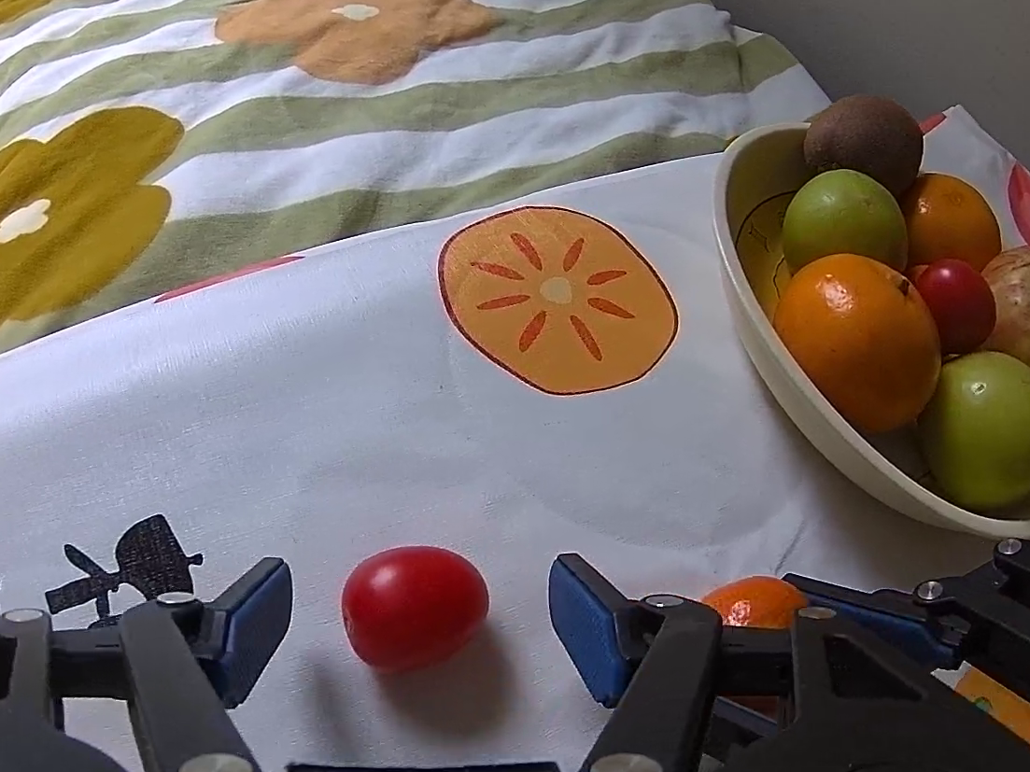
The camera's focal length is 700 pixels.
<question>If we cropped this photo down to only its right half, would the part of the white printed cloth at (341, 402) still be in it?
[1] yes [2] no</question>
<answer>[2]</answer>
<question>If the white printed cloth at (341, 402) were knocked straight sideways toward the closer of the photo's left and right edges, which edge would it head for, left or right?
[1] left [2] right</question>
<answer>[1]</answer>
